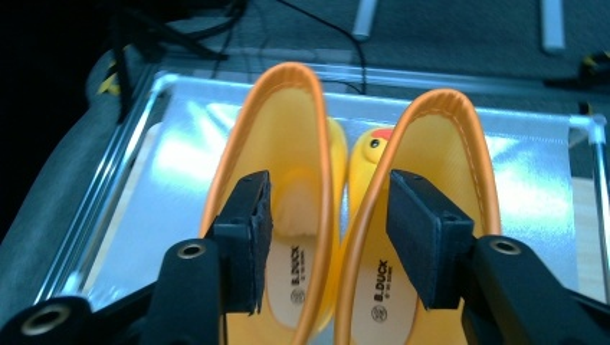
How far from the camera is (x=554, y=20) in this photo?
135.0 centimetres

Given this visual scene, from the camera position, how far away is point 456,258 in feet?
0.247

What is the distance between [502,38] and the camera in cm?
138.0

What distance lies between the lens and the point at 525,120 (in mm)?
317

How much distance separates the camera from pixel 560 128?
313 mm

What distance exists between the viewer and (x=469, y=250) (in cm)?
7.5
